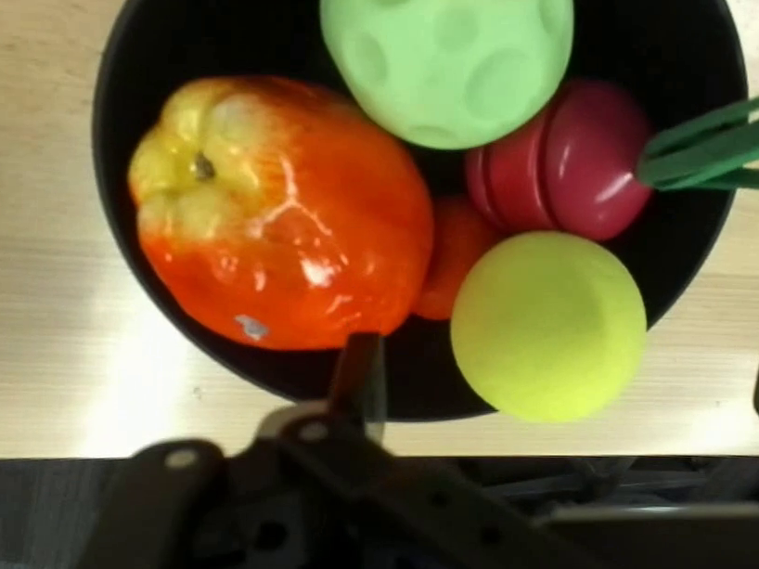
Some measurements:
Tell me the width of the red fruit at pixel column 292, row 213 in the real world.
~7.6 centimeters
What's farther from the viewpoint: the red fruit at pixel column 292, row 213 or the pink root at pixel column 596, row 157?
The pink root
Looking at this photo, what's the depth of the yellow-green ball at pixel column 546, row 325?
~19.3 centimeters
